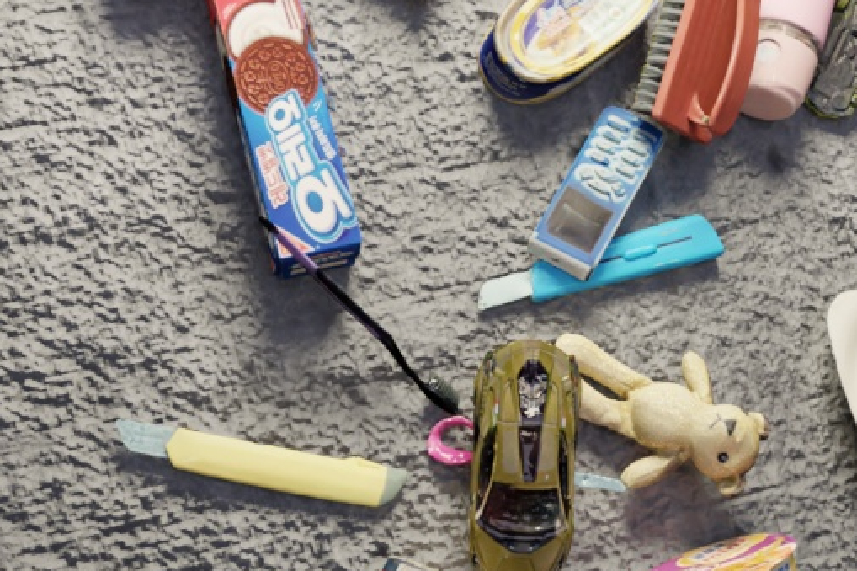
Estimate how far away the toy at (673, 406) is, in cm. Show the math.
Opposite edges: (555, 340), (741, 489)
True size parallel to the image plane ≈ 15.9 cm
Apparent size = √((741 - 555)² + (489 - 340)²) = 238 px
Focal length ≈ 1540 px
Distance = focal length · true size / apparent size = 1540 · 15.9 / 238 = 102.9 cm
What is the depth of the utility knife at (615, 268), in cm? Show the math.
Opposite edges: (477, 294), (717, 234)
True size parallel to the image plane ≈ 17.0 cm
Apparent size = √((717 - 477)² + (294 - 234)²) = 247 px
Distance = focal length · true size / apparent size = 1540 · 17.0 / 247 = 106.0 cm
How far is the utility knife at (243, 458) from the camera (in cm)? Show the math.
Opposite edges: (121, 441), (401, 489)
True size parallel to the image plane ≈ 17.8 cm
Apparent size = √((401 - 121)² + (489 - 441)²) = 284 px
Distance = focal length · true size / apparent size = 1540 · 17.8 / 284 = 96.5 cm
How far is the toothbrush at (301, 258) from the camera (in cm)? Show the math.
Opposite edges: (258, 216), (458, 415)
True size parallel to the image plane ≈ 17.9 cm
Apparent size = √((458 - 258)² + (415 - 216)²) = 282 px
Distance = focal length · true size / apparent size = 1540 · 17.9 / 282 = 97.8 cm
